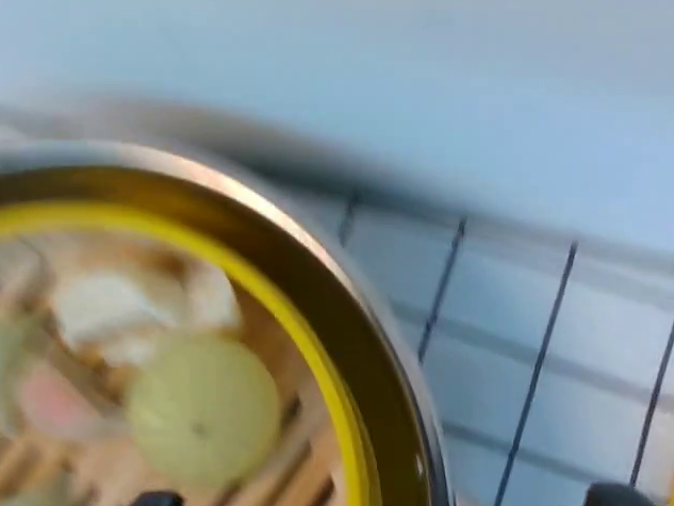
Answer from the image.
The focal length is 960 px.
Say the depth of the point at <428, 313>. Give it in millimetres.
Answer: 407 millimetres
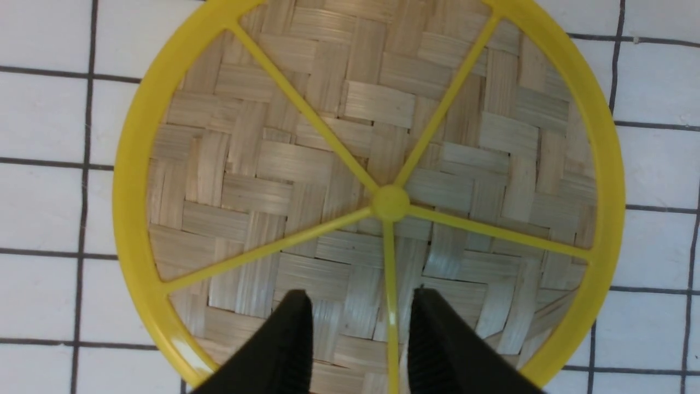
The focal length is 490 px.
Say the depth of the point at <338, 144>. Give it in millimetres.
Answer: 190 millimetres
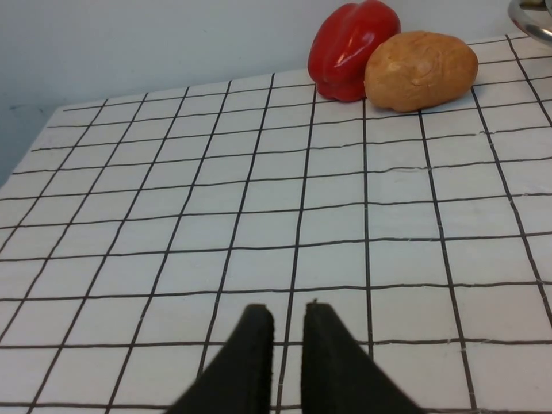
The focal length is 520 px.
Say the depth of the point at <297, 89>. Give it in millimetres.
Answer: 516 millimetres
